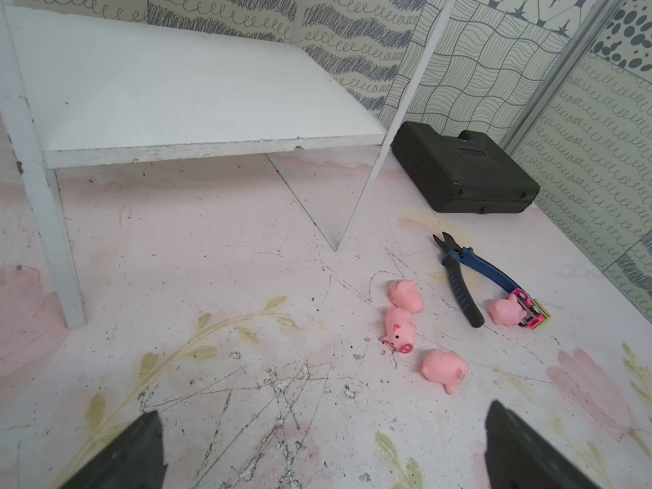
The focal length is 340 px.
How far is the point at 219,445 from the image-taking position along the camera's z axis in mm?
265

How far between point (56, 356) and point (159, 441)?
9.54 inches

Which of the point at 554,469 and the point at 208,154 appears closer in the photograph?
the point at 554,469

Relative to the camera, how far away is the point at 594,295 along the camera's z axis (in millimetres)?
572

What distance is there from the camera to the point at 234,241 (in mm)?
406

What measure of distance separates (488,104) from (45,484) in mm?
884

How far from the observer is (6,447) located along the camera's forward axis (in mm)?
227

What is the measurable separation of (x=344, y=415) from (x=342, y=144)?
230mm

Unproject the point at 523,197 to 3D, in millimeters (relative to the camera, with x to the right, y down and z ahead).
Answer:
(367, -83, 633)

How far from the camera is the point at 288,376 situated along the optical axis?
12.52 inches

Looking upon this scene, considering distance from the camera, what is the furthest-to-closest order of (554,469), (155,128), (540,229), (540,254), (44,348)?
1. (540,229)
2. (540,254)
3. (44,348)
4. (155,128)
5. (554,469)

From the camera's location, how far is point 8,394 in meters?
0.246

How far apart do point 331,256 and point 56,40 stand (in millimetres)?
323

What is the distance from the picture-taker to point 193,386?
0.941 feet

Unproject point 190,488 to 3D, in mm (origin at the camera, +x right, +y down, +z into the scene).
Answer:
(-95, 160, 242)

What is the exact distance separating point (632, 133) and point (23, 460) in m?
0.951

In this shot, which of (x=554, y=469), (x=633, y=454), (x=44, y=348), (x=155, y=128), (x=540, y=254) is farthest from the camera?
(x=540, y=254)

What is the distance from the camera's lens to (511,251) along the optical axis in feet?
1.913

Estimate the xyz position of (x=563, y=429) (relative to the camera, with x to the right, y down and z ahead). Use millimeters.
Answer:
(257, 187, 373)

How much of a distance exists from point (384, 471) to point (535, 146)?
0.811 metres

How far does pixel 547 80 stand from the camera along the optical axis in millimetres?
763

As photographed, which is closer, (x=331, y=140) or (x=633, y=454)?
(x=331, y=140)

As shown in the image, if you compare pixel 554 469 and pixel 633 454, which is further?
pixel 633 454
